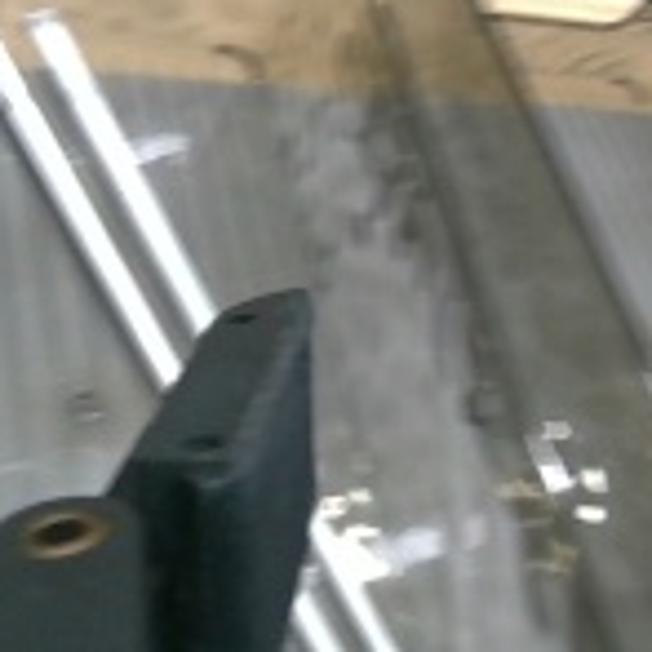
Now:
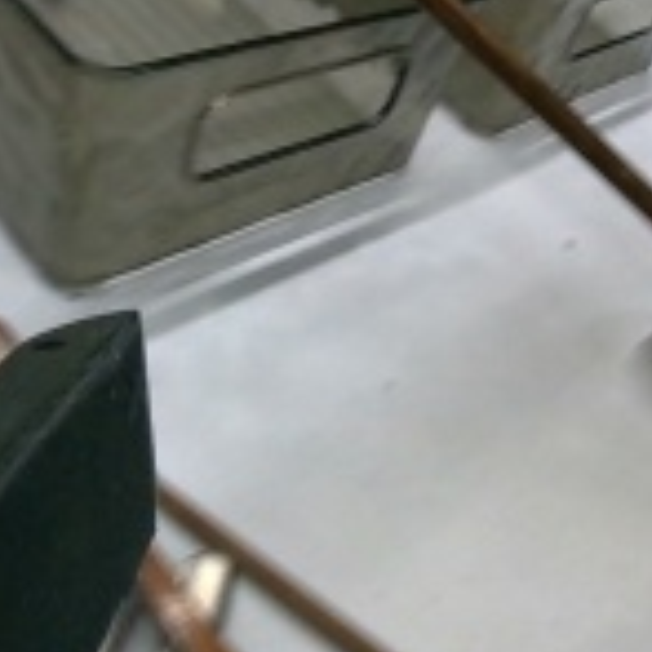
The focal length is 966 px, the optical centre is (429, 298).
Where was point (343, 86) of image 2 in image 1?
out of view
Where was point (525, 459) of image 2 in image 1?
out of view
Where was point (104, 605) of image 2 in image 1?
on the gripper
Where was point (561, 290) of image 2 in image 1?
out of view
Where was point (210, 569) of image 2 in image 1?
out of view
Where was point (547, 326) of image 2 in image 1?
out of view
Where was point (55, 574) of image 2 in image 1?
on the gripper
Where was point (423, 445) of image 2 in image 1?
out of view
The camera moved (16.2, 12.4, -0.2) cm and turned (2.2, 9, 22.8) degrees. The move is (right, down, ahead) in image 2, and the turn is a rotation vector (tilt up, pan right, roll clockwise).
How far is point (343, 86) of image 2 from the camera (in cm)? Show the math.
Match in image 1: out of view, so can't triangulate
Depth by eye ≈ 29.7 cm
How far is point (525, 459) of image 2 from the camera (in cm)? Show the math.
Match in image 1: out of view, so can't triangulate
Depth by eye ≈ 28.7 cm
